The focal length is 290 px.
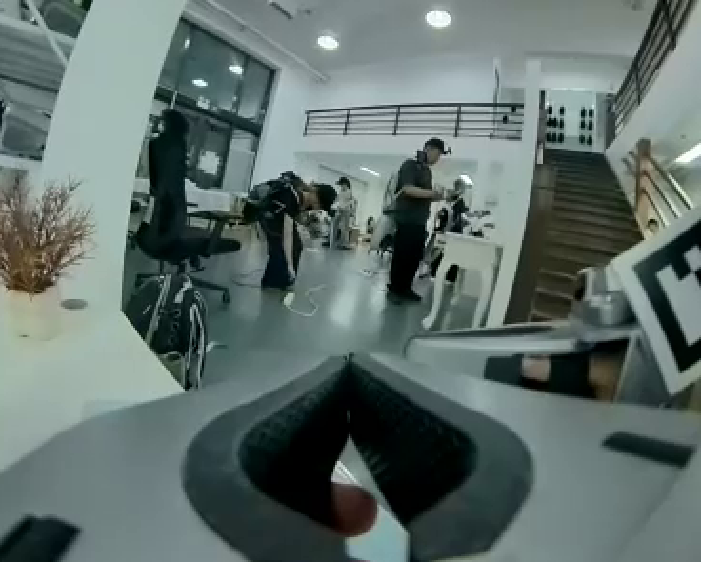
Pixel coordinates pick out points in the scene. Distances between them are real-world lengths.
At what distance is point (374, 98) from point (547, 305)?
584.2 centimetres

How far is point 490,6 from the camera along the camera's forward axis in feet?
11.89

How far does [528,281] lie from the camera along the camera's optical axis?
1717 millimetres

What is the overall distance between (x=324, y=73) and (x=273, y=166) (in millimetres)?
3111

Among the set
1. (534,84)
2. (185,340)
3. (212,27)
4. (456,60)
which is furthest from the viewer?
(456,60)

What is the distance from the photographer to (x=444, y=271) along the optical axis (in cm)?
214.1

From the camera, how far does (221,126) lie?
18.095 ft

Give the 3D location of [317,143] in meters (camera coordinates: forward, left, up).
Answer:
(6.286, 0.804, 3.261)

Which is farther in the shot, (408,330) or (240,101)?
(240,101)

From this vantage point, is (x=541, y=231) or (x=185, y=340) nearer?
(x=185, y=340)

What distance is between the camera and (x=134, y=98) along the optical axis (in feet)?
1.84

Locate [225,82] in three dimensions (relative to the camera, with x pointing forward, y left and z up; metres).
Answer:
(5.159, 2.895, 4.392)

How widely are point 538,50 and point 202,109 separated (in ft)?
24.12

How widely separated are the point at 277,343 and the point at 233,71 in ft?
21.87

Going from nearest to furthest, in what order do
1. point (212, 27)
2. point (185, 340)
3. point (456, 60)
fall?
point (185, 340)
point (212, 27)
point (456, 60)

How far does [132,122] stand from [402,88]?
21.499 ft

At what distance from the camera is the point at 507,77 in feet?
15.58

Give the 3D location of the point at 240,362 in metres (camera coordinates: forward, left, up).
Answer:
(1.313, 0.503, -0.396)

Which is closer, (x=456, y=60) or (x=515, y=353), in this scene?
(x=515, y=353)

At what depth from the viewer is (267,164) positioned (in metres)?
6.15

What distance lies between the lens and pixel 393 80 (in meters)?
5.57

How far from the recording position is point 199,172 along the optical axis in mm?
5513

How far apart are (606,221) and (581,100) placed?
4582 millimetres
